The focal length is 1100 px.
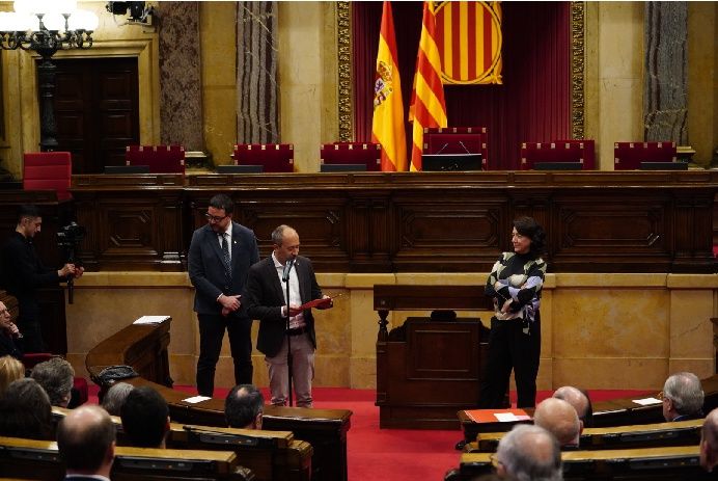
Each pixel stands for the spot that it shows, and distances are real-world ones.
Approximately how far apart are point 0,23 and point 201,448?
722cm

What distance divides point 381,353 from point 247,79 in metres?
5.62

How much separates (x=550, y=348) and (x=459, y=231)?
1.05 metres

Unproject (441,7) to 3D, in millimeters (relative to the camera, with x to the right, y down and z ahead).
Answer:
(921, -2596, 12289)

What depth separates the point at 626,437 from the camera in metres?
4.28

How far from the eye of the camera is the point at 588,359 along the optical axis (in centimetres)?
775

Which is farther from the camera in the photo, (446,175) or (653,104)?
(653,104)

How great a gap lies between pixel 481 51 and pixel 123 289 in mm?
5713

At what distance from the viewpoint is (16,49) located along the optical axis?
11.5 m

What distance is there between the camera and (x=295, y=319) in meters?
6.27

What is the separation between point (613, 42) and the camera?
454 inches

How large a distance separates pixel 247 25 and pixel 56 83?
2450mm

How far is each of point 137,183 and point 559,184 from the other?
311 cm

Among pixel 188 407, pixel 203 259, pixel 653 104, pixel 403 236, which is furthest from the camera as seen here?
pixel 653 104

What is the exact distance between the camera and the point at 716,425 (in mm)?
3500

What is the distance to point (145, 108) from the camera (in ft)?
40.0

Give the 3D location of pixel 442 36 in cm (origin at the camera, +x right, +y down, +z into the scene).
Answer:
(93, -227, 1227)

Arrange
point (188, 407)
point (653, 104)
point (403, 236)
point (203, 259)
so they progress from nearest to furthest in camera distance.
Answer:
point (188, 407) → point (203, 259) → point (403, 236) → point (653, 104)

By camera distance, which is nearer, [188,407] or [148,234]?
[188,407]

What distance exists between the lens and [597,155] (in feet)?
38.2

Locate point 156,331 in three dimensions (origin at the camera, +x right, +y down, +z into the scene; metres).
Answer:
(-1.28, 0.57, 6.92)

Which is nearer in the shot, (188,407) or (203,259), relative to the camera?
(188,407)

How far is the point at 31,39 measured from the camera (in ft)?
33.4
